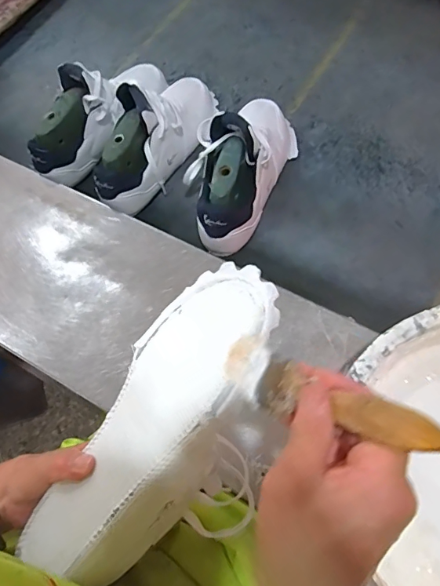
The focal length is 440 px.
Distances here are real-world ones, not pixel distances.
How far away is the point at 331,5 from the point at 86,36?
18.46 inches

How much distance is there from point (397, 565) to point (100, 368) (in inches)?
14.52

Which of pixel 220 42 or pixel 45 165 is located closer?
pixel 45 165

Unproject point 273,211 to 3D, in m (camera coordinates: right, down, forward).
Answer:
(0.077, -0.118, 0.654)

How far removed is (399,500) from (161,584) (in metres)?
0.277

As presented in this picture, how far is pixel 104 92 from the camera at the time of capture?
648 millimetres

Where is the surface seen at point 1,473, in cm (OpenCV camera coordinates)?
(-19.0, 15.6, 36.7)

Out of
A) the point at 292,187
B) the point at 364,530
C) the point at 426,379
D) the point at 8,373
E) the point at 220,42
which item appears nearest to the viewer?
the point at 364,530

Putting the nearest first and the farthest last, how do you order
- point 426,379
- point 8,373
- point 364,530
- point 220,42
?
point 364,530 < point 426,379 < point 220,42 < point 8,373

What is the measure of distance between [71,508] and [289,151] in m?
0.577

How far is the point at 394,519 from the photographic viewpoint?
7.92 inches

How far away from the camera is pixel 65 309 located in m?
0.562

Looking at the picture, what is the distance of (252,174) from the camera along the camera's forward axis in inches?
23.59

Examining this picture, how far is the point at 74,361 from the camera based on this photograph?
0.536m

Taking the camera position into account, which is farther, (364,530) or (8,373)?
(8,373)

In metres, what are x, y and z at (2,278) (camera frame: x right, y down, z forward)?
(-0.295, -0.019, 0.587)

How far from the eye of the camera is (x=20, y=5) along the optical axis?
868mm

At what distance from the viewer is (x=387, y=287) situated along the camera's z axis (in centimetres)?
57.5

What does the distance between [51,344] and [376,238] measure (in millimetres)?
458

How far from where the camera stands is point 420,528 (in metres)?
0.399

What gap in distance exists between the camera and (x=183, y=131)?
0.690m

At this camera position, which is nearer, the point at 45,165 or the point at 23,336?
the point at 23,336

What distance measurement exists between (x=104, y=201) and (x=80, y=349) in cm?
22.5
